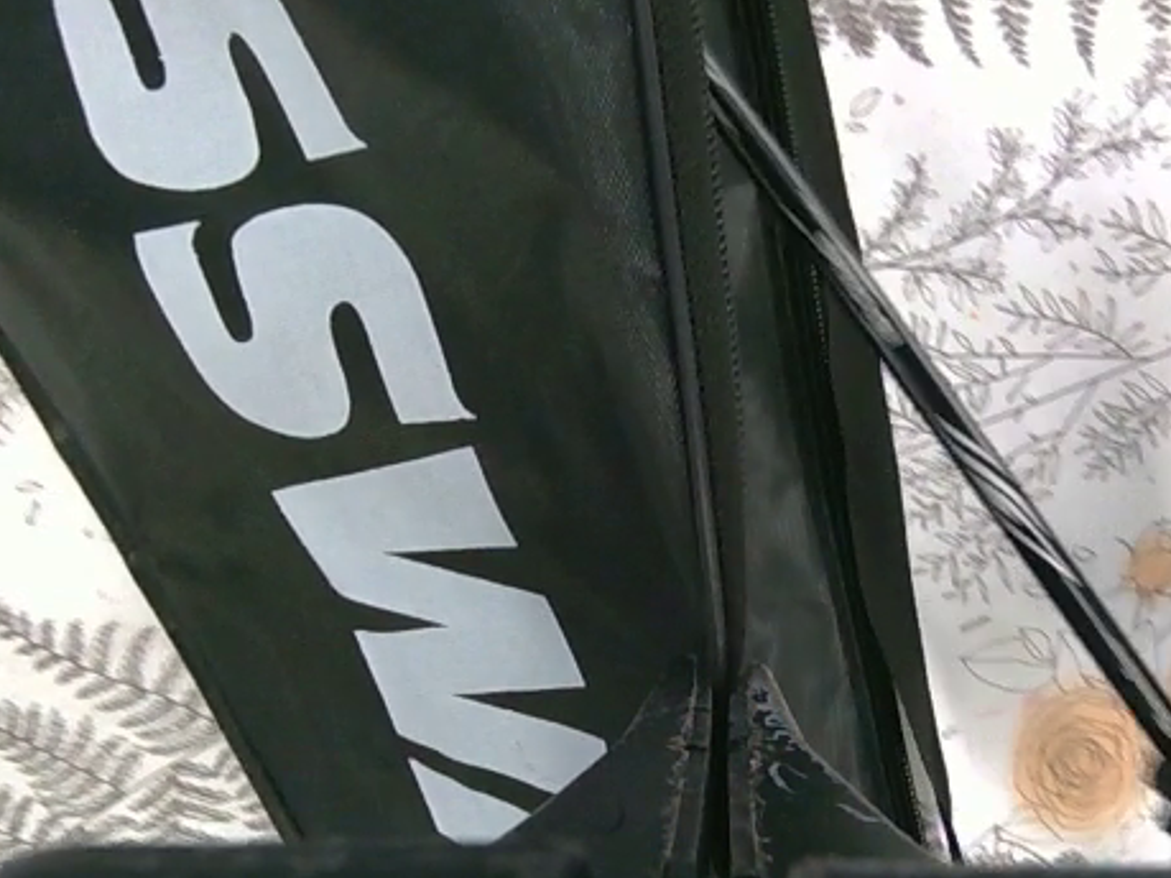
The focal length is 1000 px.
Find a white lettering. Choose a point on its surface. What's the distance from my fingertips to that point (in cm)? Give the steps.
Where the fingertips would meet: at (718, 685), depth ≈ 14.9 cm
White lettering: at (304, 259), depth ≈ 19.1 cm
Ahead = object depth − fingertip depth = 19.1 − 14.9 = 4.2 cm
Right of the fingertips ≈ -8.1 cm
Down from the fingertips ≈ -7.7 cm
Straight-line distance = √(ahead² + right² + down²) = √(4.2² + (-8.1)² + (-7.7)²) = 11.9 cm
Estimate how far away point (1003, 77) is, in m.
0.24
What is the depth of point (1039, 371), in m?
0.25
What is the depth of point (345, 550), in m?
0.20
